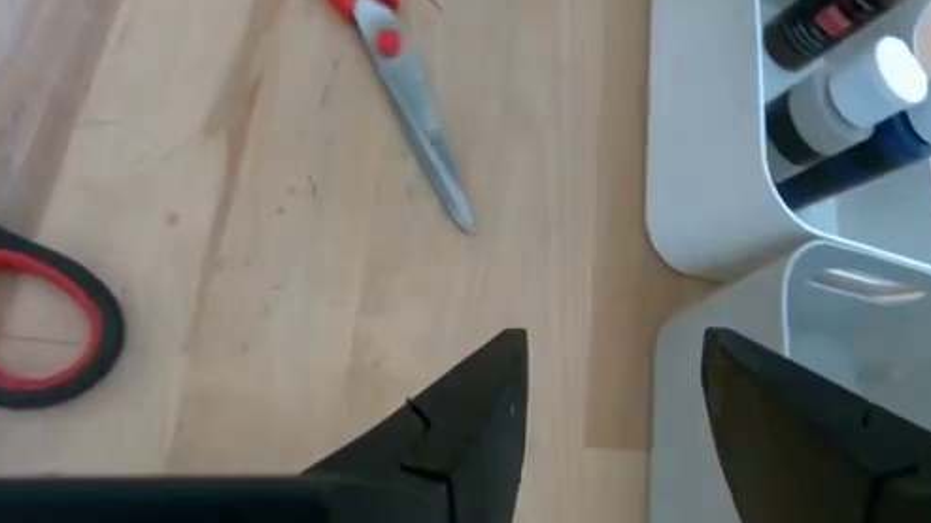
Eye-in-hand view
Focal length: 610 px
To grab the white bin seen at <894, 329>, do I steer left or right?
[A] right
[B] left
A
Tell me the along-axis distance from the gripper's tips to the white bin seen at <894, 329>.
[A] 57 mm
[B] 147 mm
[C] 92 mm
B
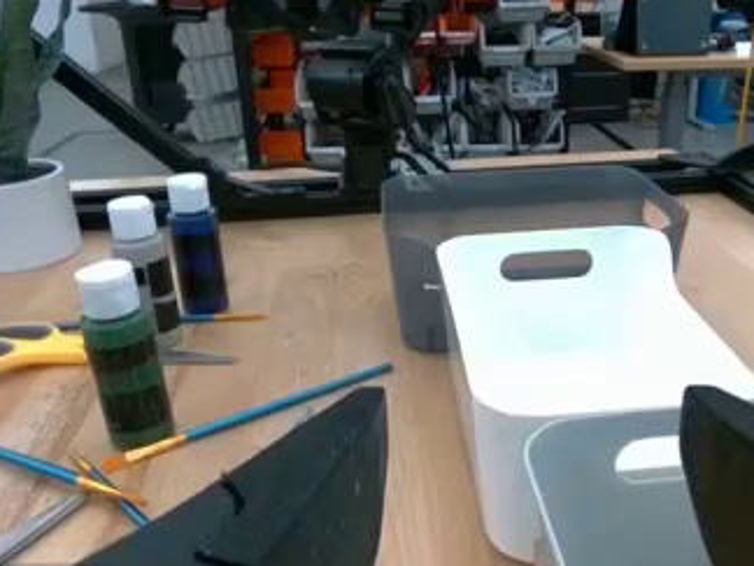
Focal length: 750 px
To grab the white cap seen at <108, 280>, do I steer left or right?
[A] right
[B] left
B
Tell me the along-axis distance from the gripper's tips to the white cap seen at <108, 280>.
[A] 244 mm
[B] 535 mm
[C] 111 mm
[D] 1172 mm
A
